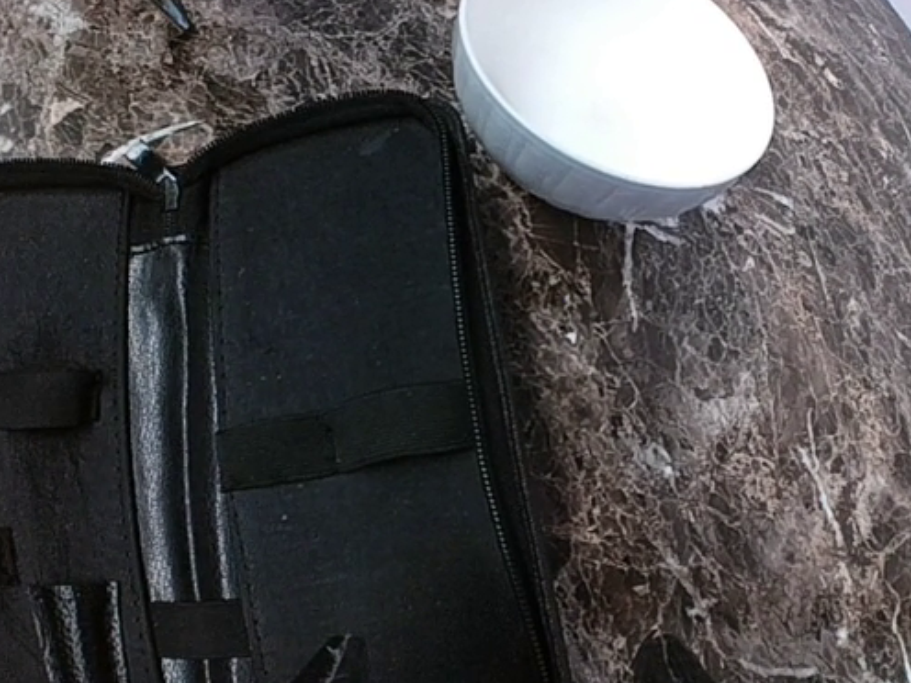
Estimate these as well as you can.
> Please work out how wide the strap at <410, 421> is.
around 1.8cm
> What is the distance between the bowl at <614, 90> and the black case at <234, 516>, measured point to point?
around 21.5cm
